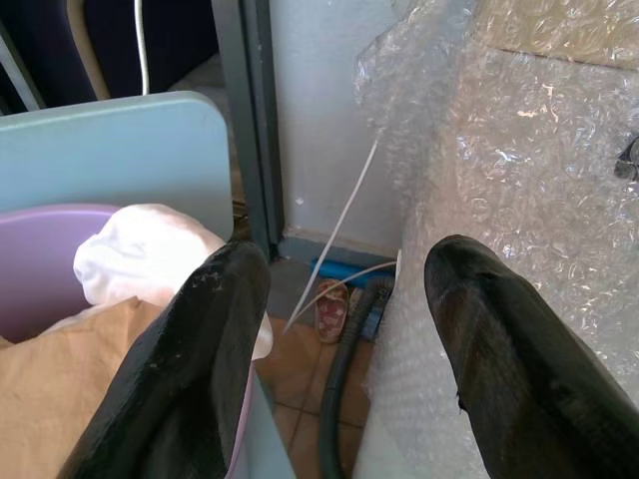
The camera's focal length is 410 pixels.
which of the spot at pixel column 413, row 202 and the spot at pixel column 613, row 119 does the camera see from farther away
Answer in a sentence. The spot at pixel column 413, row 202 is the more distant one.
If I drew a straight line from the spot at pixel column 5, row 309 to the spot at pixel column 603, row 250, how long would it be, in mm? Answer in a sentence. The distance is about 445 mm.
Say whether the spot at pixel column 603, row 250 sits closer to the lens than the spot at pixel column 344, row 446 does. yep
Tell me the distance between the spot at pixel column 613, row 119 and the spot at pixel column 515, row 111. (in mm) Tell me briefly. Best guess: 30 mm.
Distance of the spot at pixel column 5, row 309 from the lens, in mm? Tell me briefly. About 359 mm from the camera.
If I drew a straight line from the spot at pixel column 596, row 27 to the spot at pixel column 413, row 202, how long would it be, in mm? Answer in a sentence. My estimate is 112 mm.
Looking at this photo, what's the depth of the spot at pixel column 515, row 111, in mm? Tell me briefly. Maybe 145 mm.
Depth of the spot at pixel column 596, row 27 from the viewer, in mm? Answer in a sentence. The spot at pixel column 596, row 27 sits about 121 mm away.
